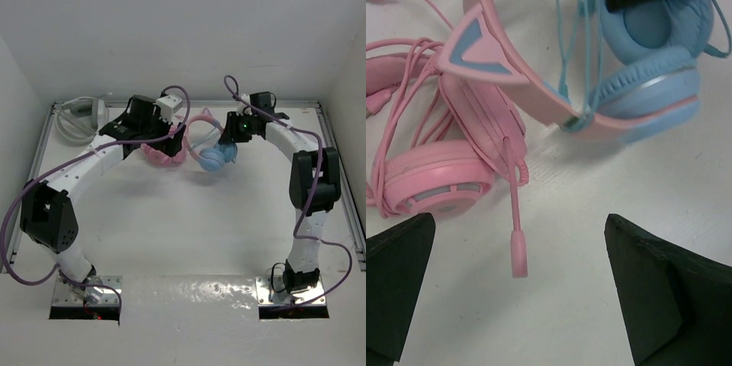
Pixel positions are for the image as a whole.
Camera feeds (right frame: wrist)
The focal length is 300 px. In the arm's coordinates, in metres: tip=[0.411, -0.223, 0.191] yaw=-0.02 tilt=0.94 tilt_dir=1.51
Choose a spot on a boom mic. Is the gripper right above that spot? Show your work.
Boom mic: pixel (518, 229)
Spot straight below the gripper: (517, 215)
Gap right in the image ≈ 0.000 m
Gap up in the image ≈ -0.010 m
Image right, in the arm's axes = (cos(yaw), sin(yaw)) = (cos(-0.02), sin(-0.02)) = (1.000, -0.020)
Image up, in the arm's axes = (-sin(yaw), cos(yaw)) = (0.020, 1.000)
Move = gap right · image right + gap up · image up = 0.000 · (1.000, -0.020) + (-0.010) · (0.020, 1.000) = (0.000, -0.010) m
New position = tip + move = (0.411, -0.223) + (0.000, -0.010) = (0.411, -0.233) m
Distance to move = √(0.000² + (-0.010)²) = 0.010 m
Lined up (within 0.02 m)? 0.010 < 0.02, so yes
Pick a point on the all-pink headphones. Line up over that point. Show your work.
All-pink headphones: pixel (429, 171)
Spot straight below the gripper: (517, 215)
Gap right in the image ≈ -0.069 m
Gap up in the image ≈ 0.034 m
Image right, in the arm's axes = (cos(yaw), sin(yaw)) = (cos(-0.02), sin(-0.02)) = (1.000, -0.020)
Image up, in the arm's axes = (-sin(yaw), cos(yaw)) = (0.020, 1.000)
Move = gap right · image right + gap up · image up = -0.069 · (1.000, -0.020) + 0.034 · (0.020, 1.000) = (-0.068, 0.035) m
New position = tip + move = (0.411, -0.223) + (-0.068, 0.035) = (0.343, -0.188) m
Distance to move = √((-0.068)² + 0.035²) = 0.076 m
Lined up to begin with (within 0.02 m)? 0.076 ≥ 0.02, so no
